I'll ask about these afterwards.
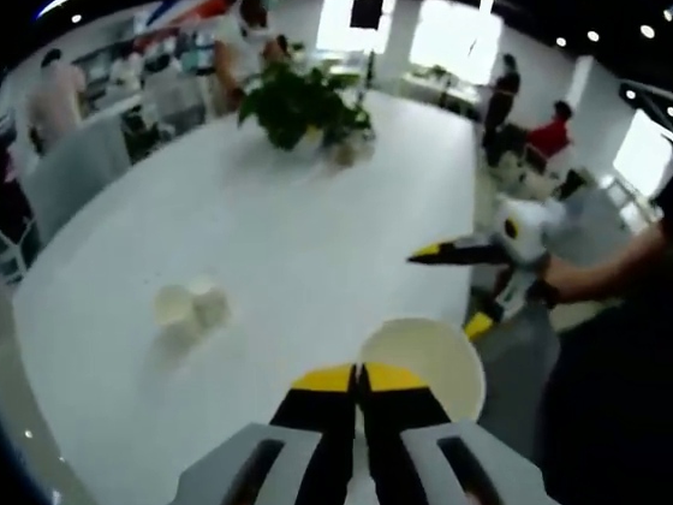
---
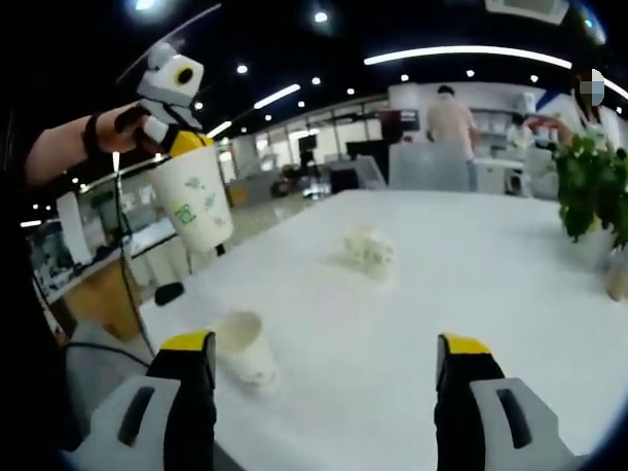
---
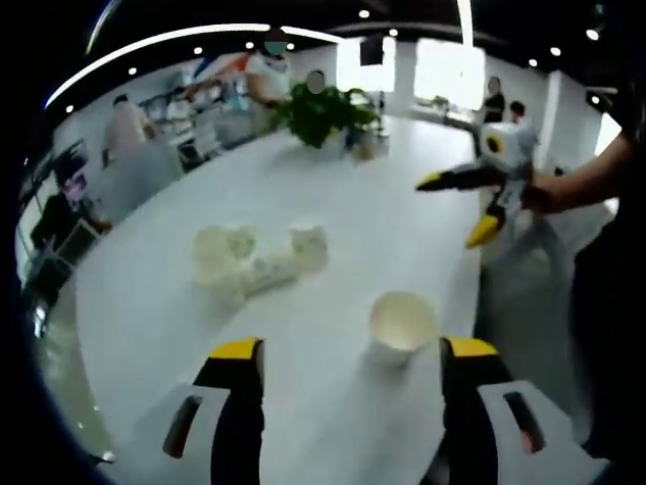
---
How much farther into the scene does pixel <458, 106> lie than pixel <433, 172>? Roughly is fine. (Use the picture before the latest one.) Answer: About 65 centimetres further away.
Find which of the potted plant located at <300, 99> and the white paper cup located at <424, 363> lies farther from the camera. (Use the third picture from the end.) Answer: Farther: the potted plant
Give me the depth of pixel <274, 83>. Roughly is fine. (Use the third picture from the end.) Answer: 57 centimetres from the camera.
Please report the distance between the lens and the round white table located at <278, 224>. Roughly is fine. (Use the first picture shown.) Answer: Estimated at 57 centimetres.
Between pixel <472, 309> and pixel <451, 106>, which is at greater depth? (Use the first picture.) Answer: pixel <451, 106>
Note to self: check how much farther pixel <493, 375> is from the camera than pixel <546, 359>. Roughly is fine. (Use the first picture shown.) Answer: Pixel <493, 375> is 7 centimetres farther back.
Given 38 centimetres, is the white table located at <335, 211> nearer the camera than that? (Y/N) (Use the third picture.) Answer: N
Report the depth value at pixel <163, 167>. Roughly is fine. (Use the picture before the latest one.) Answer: 13 centimetres or so.
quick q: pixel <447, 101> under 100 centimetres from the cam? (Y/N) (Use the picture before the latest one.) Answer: N
